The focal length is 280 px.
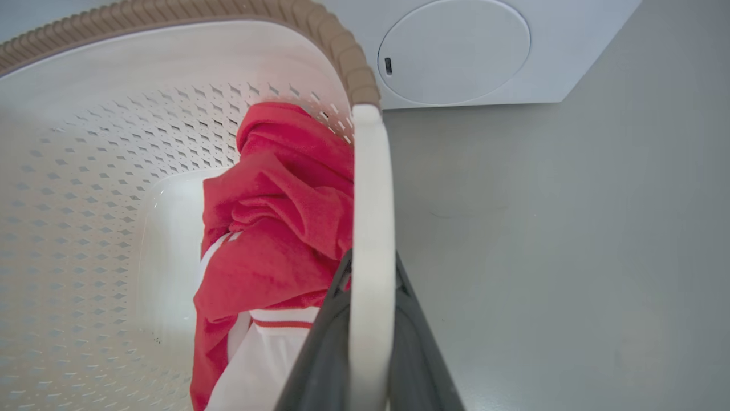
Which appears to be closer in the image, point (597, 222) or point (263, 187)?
point (263, 187)

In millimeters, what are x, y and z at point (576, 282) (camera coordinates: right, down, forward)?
(160, 59, 206)

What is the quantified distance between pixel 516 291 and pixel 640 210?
0.109m

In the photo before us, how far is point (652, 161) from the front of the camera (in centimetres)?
20.3

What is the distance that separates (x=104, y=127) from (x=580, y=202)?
1.201 ft

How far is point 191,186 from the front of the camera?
10.06 inches

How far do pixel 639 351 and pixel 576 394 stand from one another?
0.180 feet

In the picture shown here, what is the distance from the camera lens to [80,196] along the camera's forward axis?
22.0 cm

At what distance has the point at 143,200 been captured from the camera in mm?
257

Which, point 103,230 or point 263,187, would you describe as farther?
point 103,230

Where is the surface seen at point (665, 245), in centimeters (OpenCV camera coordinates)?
(22.1, 3.0, 19.5)

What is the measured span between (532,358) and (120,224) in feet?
1.206

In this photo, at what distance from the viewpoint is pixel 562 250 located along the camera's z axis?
0.211m

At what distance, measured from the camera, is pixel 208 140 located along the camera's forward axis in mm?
223

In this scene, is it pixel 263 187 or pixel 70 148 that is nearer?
pixel 263 187

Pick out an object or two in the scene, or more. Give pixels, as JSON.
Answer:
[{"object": "white machine", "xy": [456, 51]}]

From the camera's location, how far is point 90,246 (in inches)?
9.21

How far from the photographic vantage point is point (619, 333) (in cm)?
19.6
